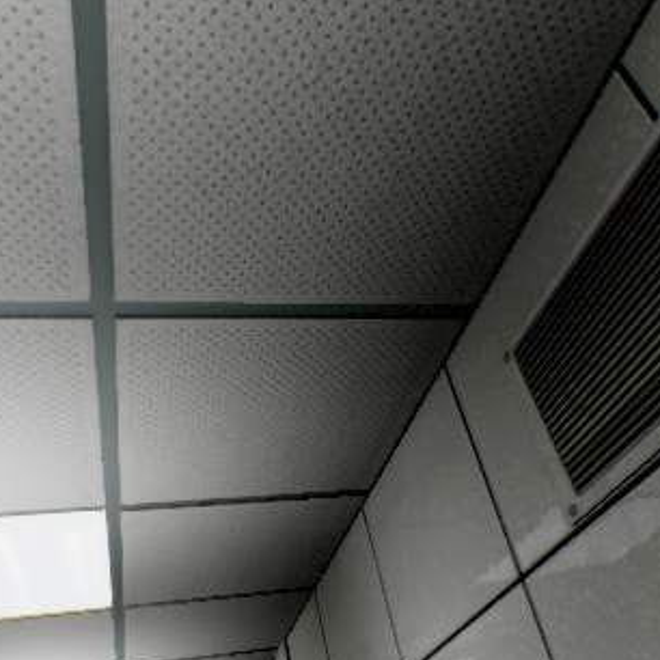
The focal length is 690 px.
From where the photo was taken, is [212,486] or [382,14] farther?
[212,486]

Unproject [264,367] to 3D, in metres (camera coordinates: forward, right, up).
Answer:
(1.96, -0.19, -0.12)

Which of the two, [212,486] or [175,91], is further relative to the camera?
[212,486]

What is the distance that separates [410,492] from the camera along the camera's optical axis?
2353 mm

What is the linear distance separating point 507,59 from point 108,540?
210cm

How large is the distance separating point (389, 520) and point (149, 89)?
175cm

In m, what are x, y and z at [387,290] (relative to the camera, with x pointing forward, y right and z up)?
(1.83, 0.14, 0.09)

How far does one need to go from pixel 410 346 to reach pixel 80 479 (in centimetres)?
115

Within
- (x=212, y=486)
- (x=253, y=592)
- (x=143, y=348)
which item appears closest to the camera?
(x=143, y=348)

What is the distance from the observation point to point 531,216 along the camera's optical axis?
1.77 m

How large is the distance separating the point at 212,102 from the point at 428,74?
407 millimetres

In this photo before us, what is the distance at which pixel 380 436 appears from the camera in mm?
2370

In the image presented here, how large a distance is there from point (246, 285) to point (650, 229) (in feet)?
2.84

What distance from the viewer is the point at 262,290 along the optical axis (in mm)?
1733

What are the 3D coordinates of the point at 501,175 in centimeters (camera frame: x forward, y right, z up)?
(164, 37, 32)

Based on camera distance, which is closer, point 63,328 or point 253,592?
point 63,328

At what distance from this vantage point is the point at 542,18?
1396mm

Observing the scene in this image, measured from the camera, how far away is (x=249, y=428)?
7.09 feet

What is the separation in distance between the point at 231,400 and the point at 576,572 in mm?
1054

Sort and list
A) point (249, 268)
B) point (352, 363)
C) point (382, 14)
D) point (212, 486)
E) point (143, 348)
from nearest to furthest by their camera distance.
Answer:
point (382, 14), point (249, 268), point (143, 348), point (352, 363), point (212, 486)

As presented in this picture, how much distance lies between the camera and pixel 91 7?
121 centimetres

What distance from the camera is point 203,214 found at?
1.53 metres

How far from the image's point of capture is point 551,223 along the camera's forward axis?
1.69m
